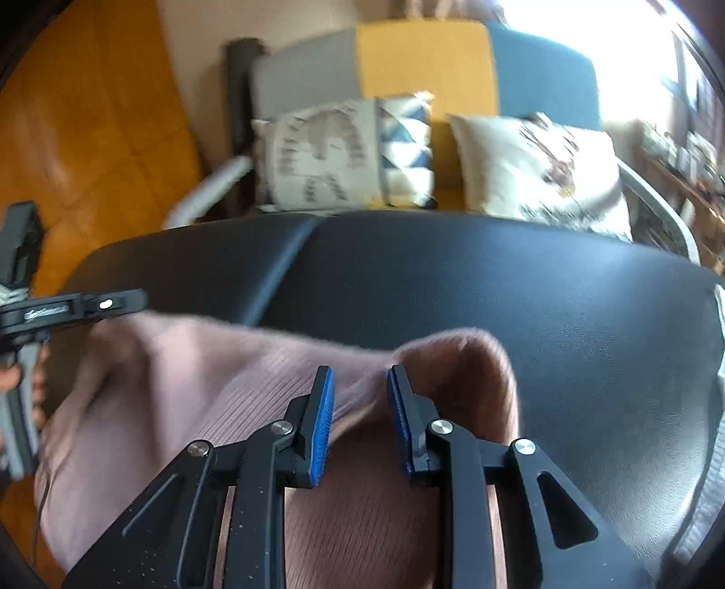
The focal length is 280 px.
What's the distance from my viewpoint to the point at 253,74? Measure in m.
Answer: 0.648 m
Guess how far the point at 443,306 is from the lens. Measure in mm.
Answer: 210 mm
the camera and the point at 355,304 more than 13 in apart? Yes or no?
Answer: no
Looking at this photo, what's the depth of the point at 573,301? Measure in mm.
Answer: 187 mm
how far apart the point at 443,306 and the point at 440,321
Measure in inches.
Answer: 0.6 in
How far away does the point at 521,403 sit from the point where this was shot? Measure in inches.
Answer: 5.7 in
